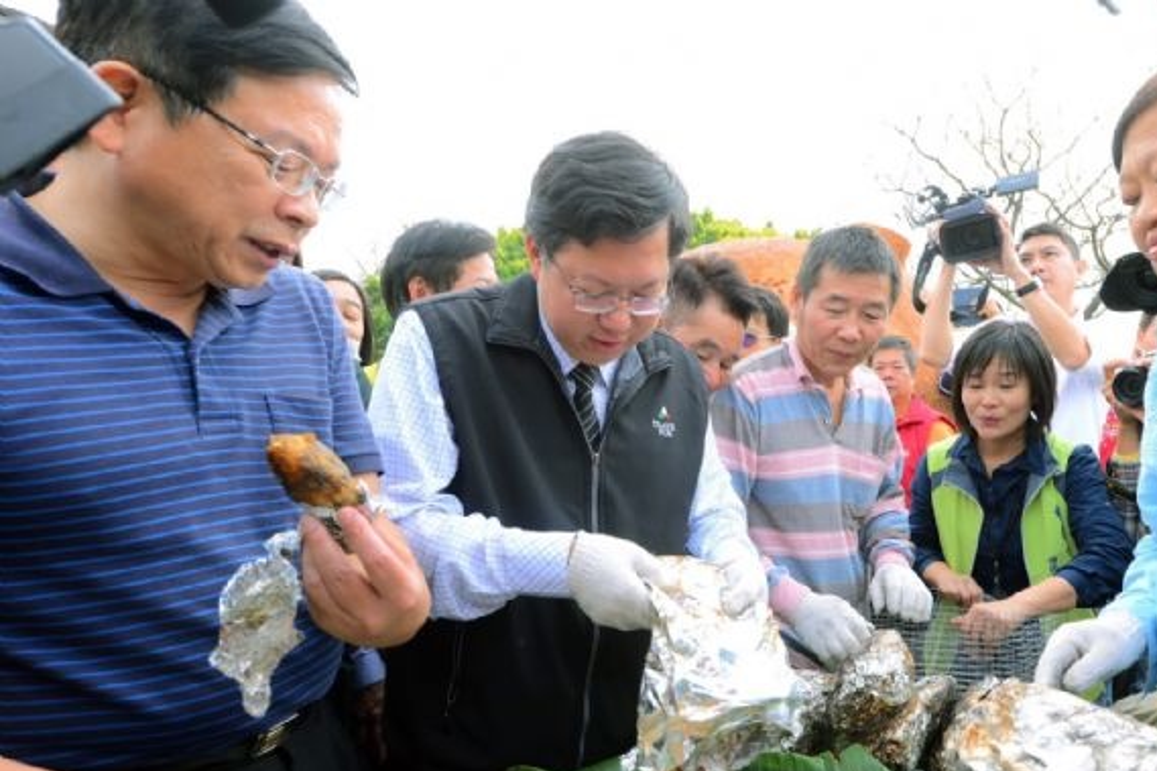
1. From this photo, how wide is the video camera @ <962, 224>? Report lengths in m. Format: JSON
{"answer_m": 0.21}
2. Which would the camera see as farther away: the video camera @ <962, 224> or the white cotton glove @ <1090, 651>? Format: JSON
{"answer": "video camera"}
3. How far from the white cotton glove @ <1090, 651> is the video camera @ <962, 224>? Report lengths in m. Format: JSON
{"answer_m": 1.49}
